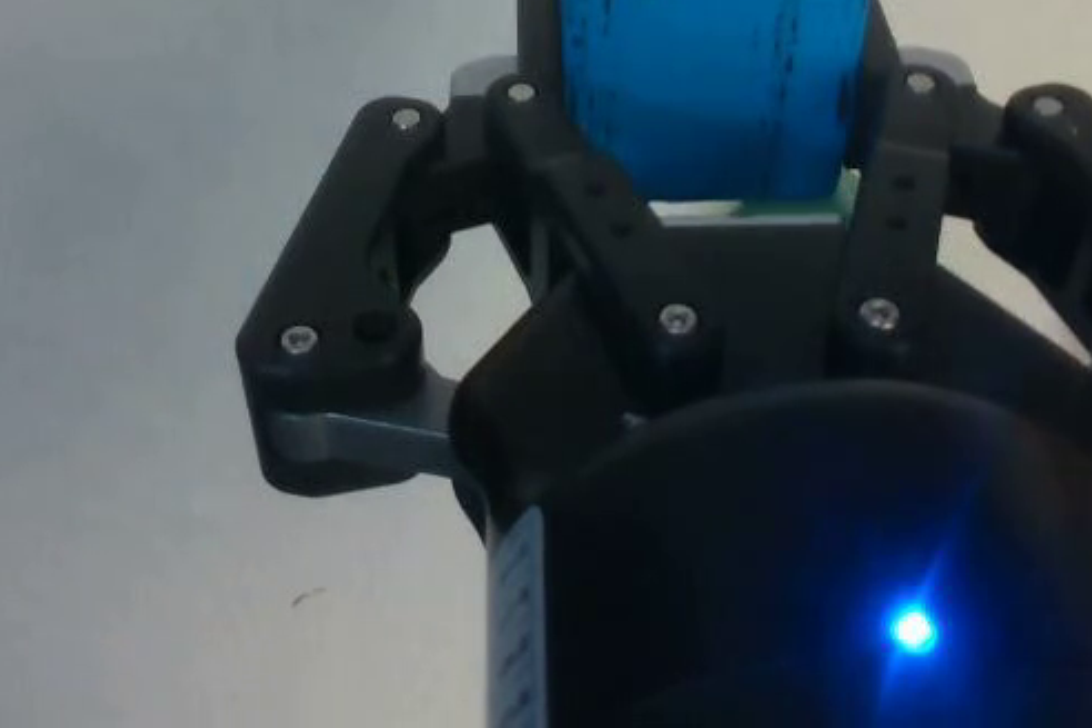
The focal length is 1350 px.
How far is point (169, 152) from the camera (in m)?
0.417
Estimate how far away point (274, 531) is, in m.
0.515
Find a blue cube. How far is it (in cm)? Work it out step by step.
Location: (713, 3)
Edges: (562, 15), (866, 15)
Span in pixels = 866 - 562 = 304 px
True span ~ 4.1 cm
Depth = focal length * true span / span in pixels = 1350 * 4.1 / 304 = 18.2 cm
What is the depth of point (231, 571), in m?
0.526
